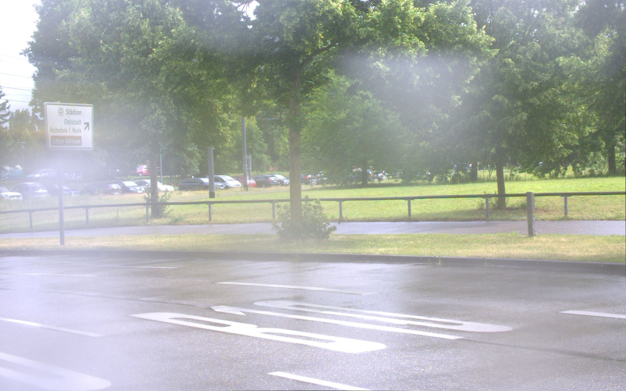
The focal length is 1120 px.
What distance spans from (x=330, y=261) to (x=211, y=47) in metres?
6.26

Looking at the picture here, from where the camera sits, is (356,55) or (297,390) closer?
(297,390)

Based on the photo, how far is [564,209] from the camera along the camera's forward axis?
1187 inches

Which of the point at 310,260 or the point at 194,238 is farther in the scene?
the point at 194,238

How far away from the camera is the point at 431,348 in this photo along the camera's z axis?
9885mm

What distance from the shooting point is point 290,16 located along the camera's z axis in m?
22.4

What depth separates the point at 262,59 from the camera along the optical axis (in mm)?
25358

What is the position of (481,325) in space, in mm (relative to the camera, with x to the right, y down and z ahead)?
(1729, 1344, 11323)

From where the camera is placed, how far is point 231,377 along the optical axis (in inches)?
334

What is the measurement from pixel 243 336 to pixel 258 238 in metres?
16.0

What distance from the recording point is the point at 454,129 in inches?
1197

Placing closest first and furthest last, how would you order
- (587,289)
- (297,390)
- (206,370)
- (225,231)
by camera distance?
(297,390)
(206,370)
(587,289)
(225,231)

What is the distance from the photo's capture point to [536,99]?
28938 millimetres

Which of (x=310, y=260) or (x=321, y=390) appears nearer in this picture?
(x=321, y=390)

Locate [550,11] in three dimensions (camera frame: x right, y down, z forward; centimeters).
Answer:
(625, -467, 2913)

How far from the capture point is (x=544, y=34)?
3212 cm

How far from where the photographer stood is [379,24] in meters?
23.7

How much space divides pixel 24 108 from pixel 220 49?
5291 mm

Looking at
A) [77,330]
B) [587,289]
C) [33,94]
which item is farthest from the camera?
[33,94]

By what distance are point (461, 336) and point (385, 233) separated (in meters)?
15.6

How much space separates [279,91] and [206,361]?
1772 centimetres

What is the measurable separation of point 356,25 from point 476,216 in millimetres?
8365

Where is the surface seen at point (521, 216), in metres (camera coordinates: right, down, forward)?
(5.47, 0.64, 29.07)
